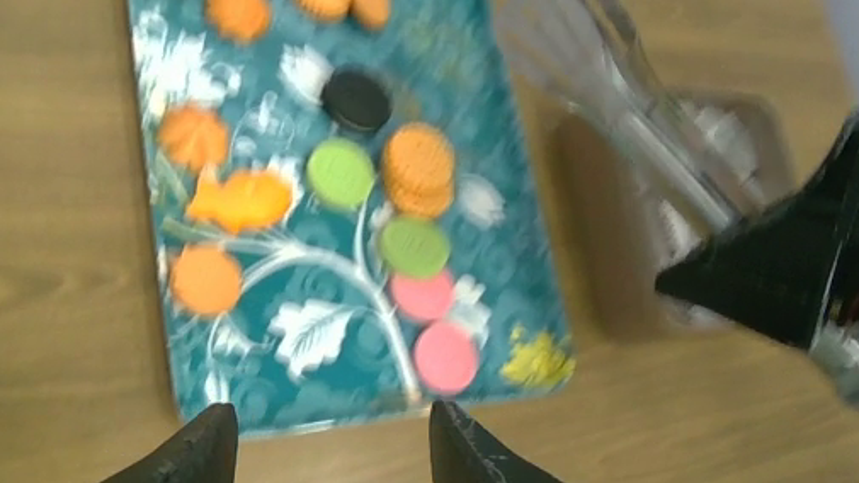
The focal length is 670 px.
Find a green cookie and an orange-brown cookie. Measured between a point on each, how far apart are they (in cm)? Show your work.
Green cookie: at (339, 164), depth ≈ 41.6 cm
Orange-brown cookie: at (191, 136), depth ≈ 37.9 cm
Gap across the image ≈ 8.5 cm
Depth gap = 41.6 - 37.9 = 3.7 cm
Straight-line distance = sqrt(gap across the image^2 + depth gap^2) = sqrt(8.5^2 + 3.7^2) = 9.3 cm
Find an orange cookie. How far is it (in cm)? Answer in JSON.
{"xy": [237, 5], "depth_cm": 40.8}
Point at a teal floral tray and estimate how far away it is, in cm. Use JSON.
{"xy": [312, 351], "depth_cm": 38.7}
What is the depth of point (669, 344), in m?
0.509
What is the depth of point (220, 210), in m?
0.374
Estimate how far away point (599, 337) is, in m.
0.482
